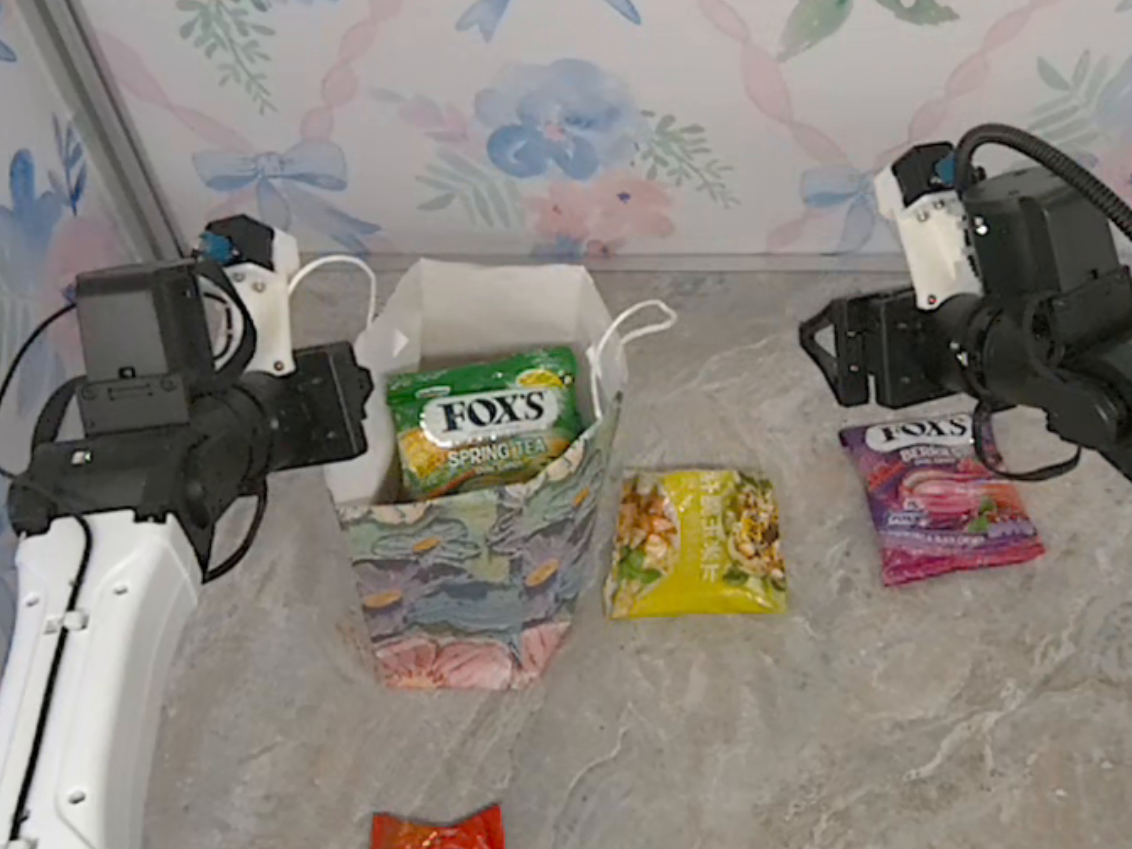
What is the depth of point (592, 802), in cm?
90.0
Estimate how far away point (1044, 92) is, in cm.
112.3
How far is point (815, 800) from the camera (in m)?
0.901
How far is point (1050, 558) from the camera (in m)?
1.027
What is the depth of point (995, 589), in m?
1.007
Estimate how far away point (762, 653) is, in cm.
97.0
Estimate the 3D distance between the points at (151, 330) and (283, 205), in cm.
65.2
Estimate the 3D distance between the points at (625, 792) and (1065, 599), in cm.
37.8
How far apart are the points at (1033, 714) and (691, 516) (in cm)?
29.9
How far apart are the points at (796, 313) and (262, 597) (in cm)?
53.6
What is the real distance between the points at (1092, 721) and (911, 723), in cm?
13.5
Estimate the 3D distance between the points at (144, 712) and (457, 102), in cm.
74.4
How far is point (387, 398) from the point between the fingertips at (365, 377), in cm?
2.4
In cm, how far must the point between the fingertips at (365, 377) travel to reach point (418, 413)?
4.4
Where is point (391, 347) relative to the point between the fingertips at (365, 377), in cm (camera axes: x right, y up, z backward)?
0.4, 2.2, -5.1
